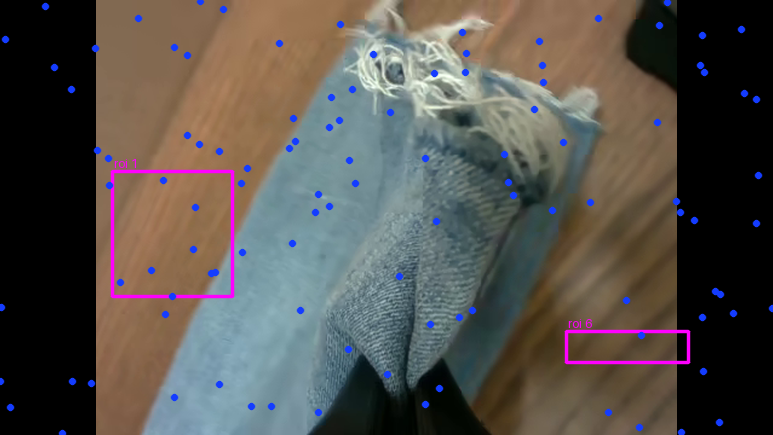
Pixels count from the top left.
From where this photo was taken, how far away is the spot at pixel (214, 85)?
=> roughly 25.4 centimeters
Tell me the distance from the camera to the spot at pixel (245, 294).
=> roughly 23.2 centimeters
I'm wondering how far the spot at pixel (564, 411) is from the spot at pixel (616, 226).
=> roughly 7.5 centimeters
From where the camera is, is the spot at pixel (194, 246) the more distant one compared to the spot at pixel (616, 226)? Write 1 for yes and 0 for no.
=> 1
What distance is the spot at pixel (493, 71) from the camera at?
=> roughly 17.2 centimeters
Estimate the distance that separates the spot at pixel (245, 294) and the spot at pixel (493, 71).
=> roughly 18.1 centimeters
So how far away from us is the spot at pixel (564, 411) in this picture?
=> roughly 15.1 centimeters
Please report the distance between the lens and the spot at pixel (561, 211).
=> roughly 15.6 centimeters
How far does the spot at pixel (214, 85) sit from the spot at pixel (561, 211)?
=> roughly 22.1 centimeters
